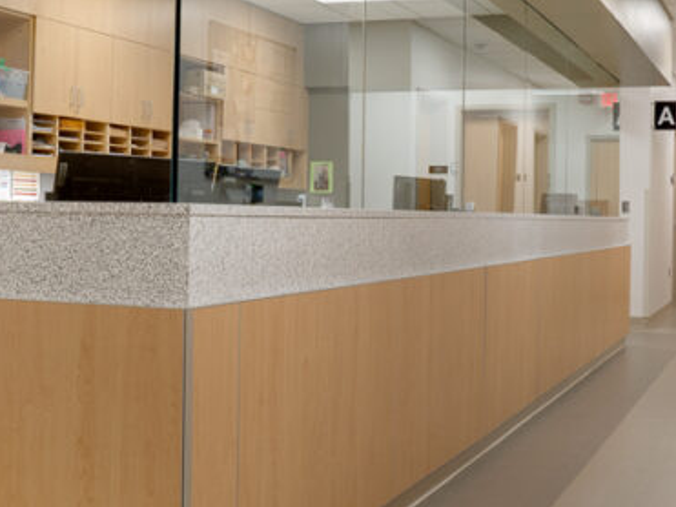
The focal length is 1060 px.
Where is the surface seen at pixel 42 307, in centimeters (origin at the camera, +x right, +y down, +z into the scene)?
(-70, 13, 249)

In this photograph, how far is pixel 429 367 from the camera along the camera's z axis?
3.88 metres

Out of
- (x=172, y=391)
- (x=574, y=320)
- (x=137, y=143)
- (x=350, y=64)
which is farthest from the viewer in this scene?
(x=574, y=320)

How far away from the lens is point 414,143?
4006mm

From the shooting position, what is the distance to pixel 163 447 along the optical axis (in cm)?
237

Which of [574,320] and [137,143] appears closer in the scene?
[137,143]

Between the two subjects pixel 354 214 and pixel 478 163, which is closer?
pixel 354 214

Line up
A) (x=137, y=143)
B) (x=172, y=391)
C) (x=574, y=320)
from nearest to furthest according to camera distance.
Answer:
(x=172, y=391)
(x=137, y=143)
(x=574, y=320)

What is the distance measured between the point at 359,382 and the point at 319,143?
0.74 m

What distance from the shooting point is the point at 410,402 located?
145 inches

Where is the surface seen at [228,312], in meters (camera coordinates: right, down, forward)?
(-0.26, 0.14, 2.50)

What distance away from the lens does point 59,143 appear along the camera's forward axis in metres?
2.84

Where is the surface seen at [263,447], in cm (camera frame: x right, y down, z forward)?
(-19, 49, 269)

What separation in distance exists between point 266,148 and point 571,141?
4.25 meters

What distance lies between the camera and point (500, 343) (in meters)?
4.92

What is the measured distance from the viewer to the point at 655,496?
4.06 m

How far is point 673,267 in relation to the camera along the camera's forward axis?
1373 centimetres

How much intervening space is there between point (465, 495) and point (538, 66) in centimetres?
294

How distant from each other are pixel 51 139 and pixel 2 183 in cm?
18

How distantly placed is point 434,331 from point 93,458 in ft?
5.83

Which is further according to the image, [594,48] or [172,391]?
[594,48]

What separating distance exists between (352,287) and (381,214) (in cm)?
37

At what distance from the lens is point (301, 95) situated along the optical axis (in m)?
3.20
